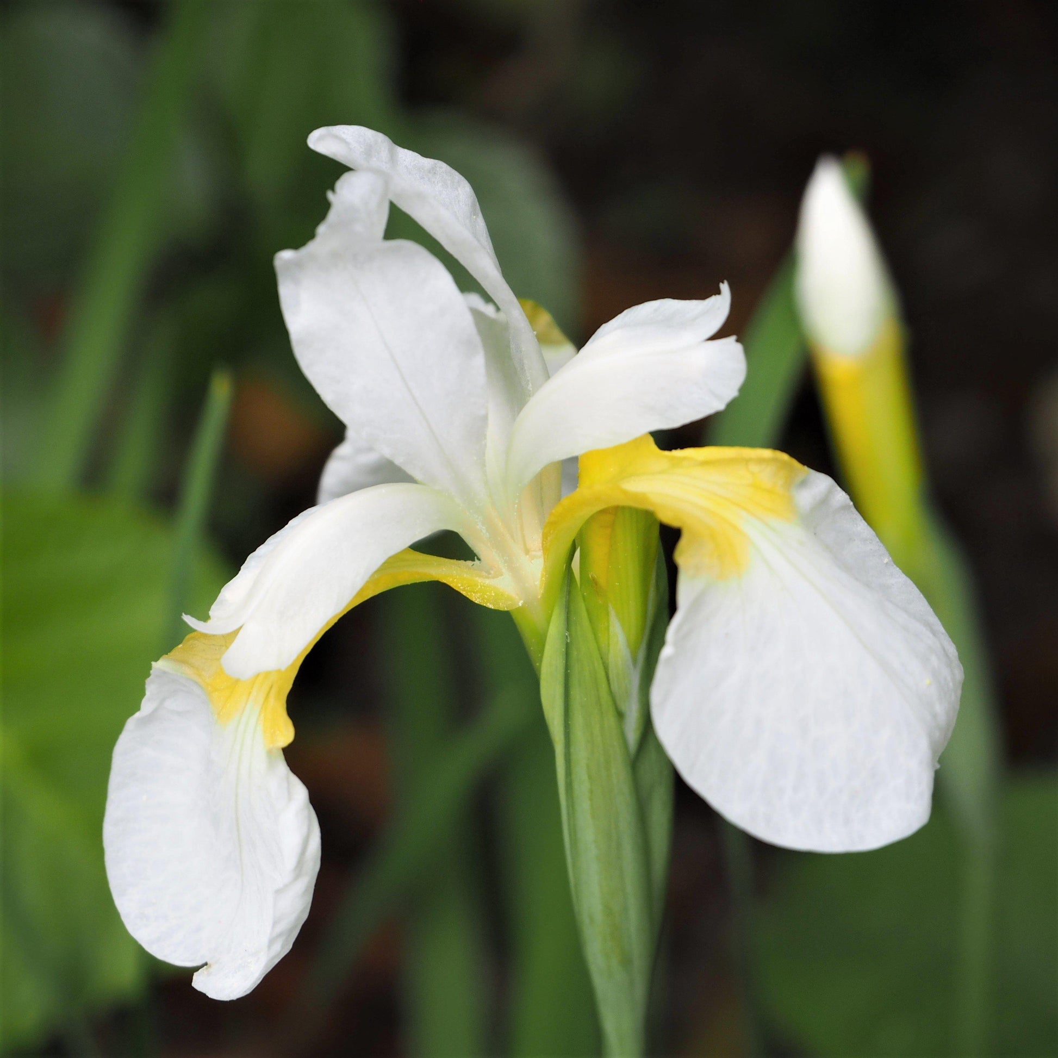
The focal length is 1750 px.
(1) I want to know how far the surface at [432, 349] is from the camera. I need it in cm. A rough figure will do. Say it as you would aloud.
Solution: Sixteen centimetres.
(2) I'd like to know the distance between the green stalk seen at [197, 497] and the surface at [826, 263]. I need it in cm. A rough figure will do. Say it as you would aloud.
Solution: Eight centimetres.
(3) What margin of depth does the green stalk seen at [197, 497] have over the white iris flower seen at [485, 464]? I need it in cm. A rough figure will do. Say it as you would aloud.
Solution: Four centimetres.
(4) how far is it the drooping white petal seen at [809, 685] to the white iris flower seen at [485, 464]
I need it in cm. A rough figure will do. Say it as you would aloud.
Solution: Four centimetres.
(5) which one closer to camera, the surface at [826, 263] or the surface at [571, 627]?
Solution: The surface at [571, 627].
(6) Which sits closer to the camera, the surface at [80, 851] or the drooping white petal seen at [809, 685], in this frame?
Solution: The drooping white petal seen at [809, 685].
